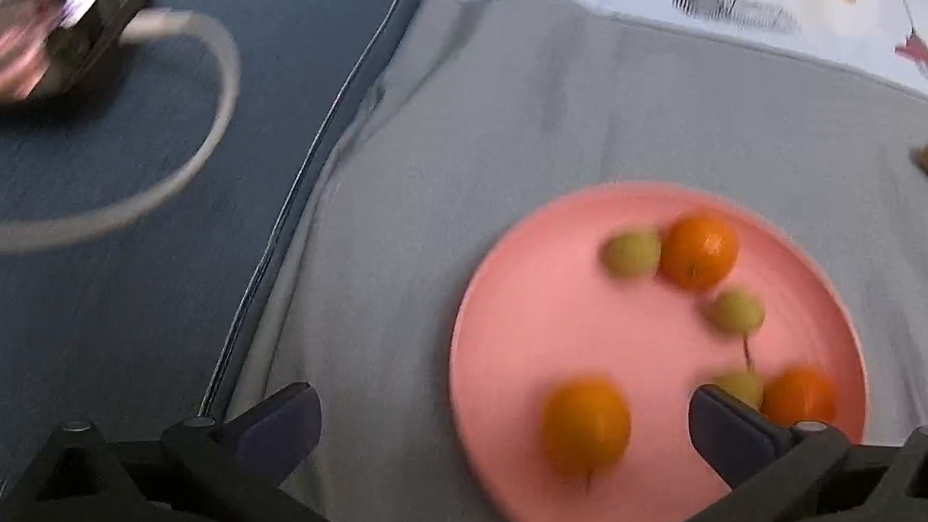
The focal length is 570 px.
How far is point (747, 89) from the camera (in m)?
0.381
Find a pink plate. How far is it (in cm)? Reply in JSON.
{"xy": [542, 318], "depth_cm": 26.1}
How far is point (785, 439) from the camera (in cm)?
9.5
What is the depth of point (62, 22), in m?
0.141
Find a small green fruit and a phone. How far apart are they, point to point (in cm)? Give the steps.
Small green fruit: at (631, 256), depth ~ 27.2 cm
Phone: at (68, 33), depth ~ 13.8 cm
Difference across the image ~ 22.3 cm
Depth difference = 27.2 - 13.8 = 13.4 cm
Total distance = sqrt(difference across the image**2 + depth difference**2) = sqrt(22.3**2 + 13.4**2) = 26.0 cm
